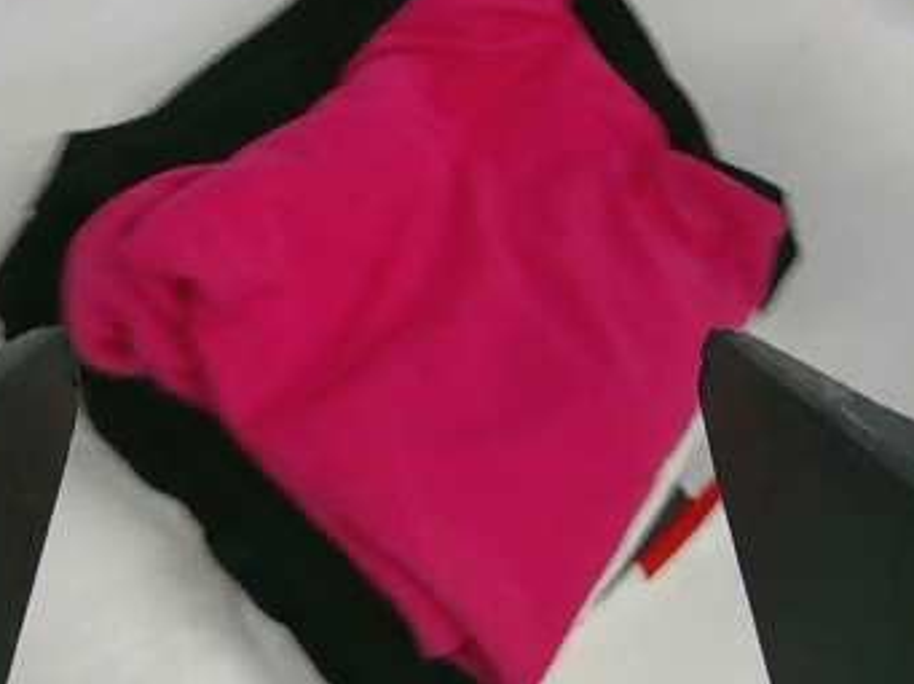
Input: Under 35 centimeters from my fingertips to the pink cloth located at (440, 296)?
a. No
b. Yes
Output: b
